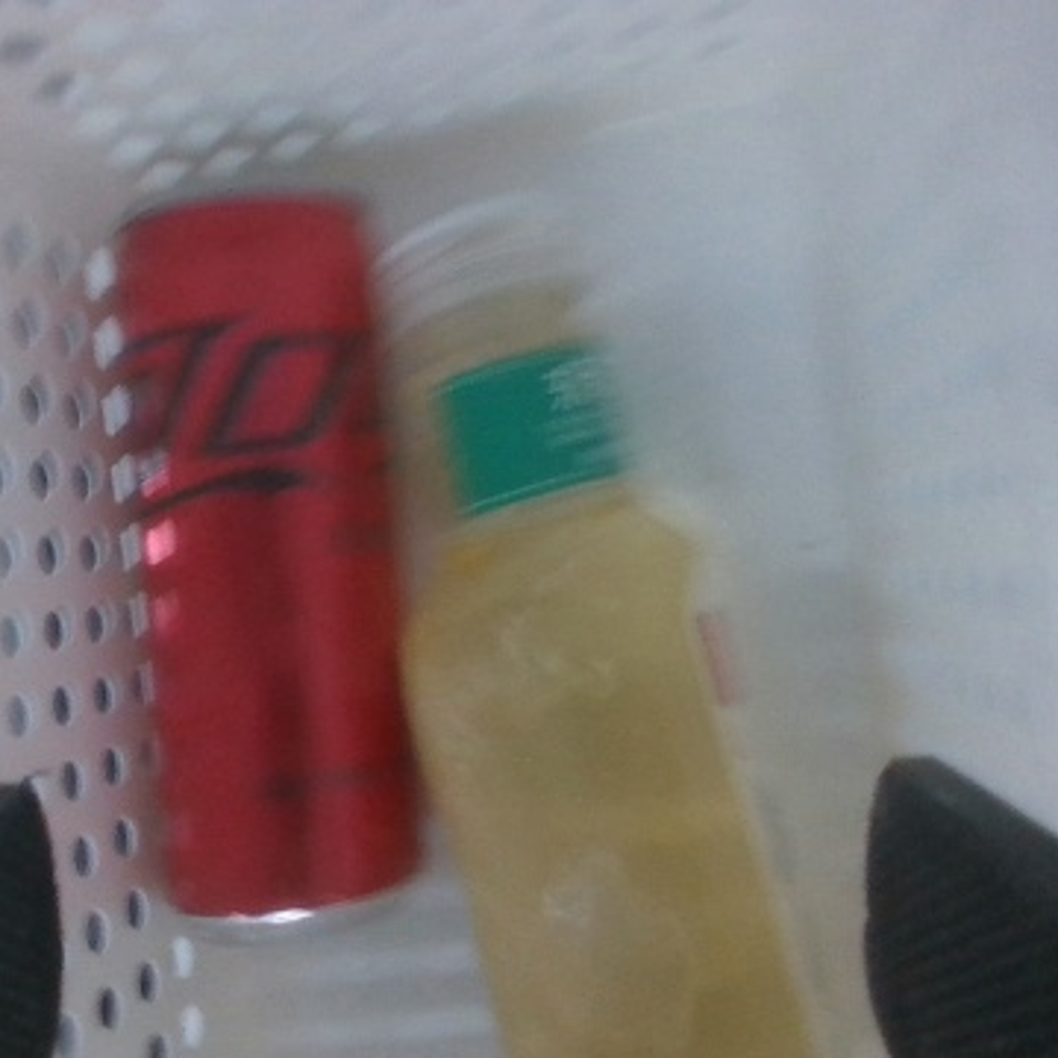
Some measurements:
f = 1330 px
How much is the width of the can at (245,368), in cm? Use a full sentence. The span of the can at (245,368) from edge to edge is 5.2 cm.
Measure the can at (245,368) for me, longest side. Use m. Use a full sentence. In the real world, the longest dimension of the can at (245,368) is about 0.145 m.
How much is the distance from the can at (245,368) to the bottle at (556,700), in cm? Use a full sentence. Measured point to point, the can at (245,368) and the bottle at (556,700) are 9.1 cm apart.
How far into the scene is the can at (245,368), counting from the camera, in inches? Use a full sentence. Looking through the camera, the can at (245,368) is about 10.3 in away.
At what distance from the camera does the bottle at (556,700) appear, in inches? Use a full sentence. From where the picture was taken, the bottle at (556,700) is about 9.0 in away.
